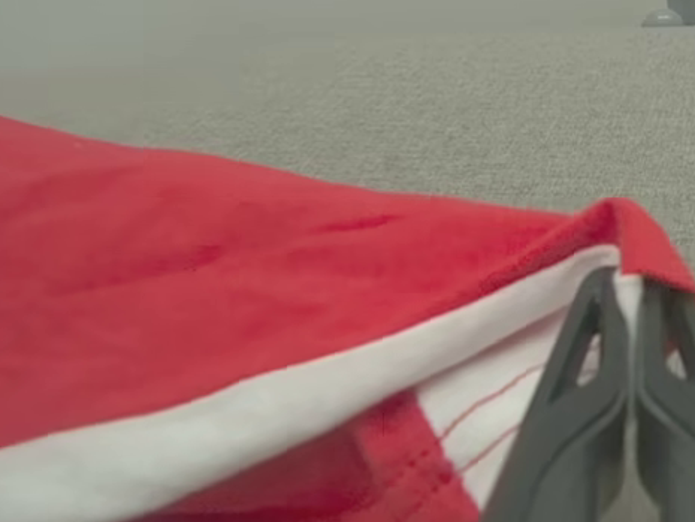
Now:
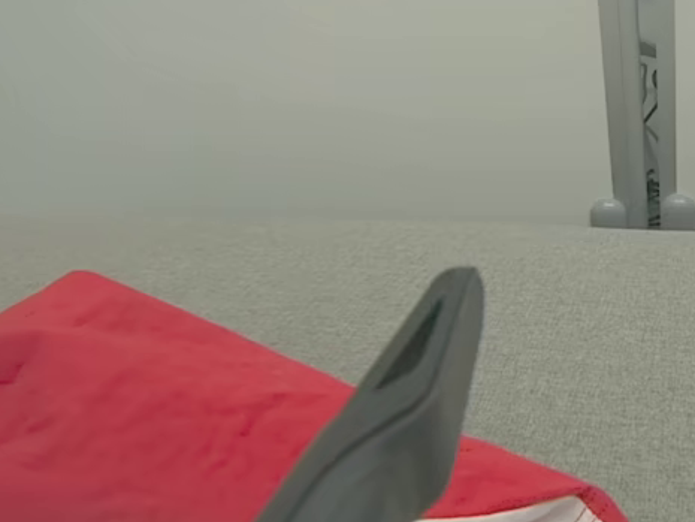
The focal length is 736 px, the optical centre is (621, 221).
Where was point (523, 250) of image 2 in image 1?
[546, 56]
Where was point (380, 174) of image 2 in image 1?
[395, 2]
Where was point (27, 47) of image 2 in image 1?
out of view
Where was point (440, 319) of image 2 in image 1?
on the gripper
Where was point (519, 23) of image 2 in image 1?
out of view
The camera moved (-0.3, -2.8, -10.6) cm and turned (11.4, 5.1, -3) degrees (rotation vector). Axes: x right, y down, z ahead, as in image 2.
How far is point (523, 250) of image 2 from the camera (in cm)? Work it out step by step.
Same point in image 1: (546, 56)
Lens distortion: small
With the camera's turn undone = (546, 56) rotated by (-11.4, -5.1, 3) degrees = (486, 199)
Shift in y = 199 - 250 = -51 px
Pixels from centre = 199 - 221 = -22 px
Depth = (focal length * move down - pixels from centre * move ahead) / shift = (736 * (-2.8) - (-22) * (-10.6)) / (-51) = (-2060.8 - 233.2) / (-51) = -2294 / (-51) = 45.0 cm
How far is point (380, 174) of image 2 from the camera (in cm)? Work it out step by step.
Same point in image 1: (395, 2)
Lens distortion: small
With the camera's turn undone = (395, 2) rotated by (-11.4, -5.1, 3) degrees = (340, 137)
Shift in x = 340 - 380 = -40 px
Pixels from centre = 340 - 621 = -281 px
Depth = (focal length * move right - pixels from centre * move ahead) / shift = (736 * (-0.3) - (-281) * (-10.6)) / (-40) = (-220.8 - 2978.6) / (-40) = -3199.4 / (-40) = 80.0 cm
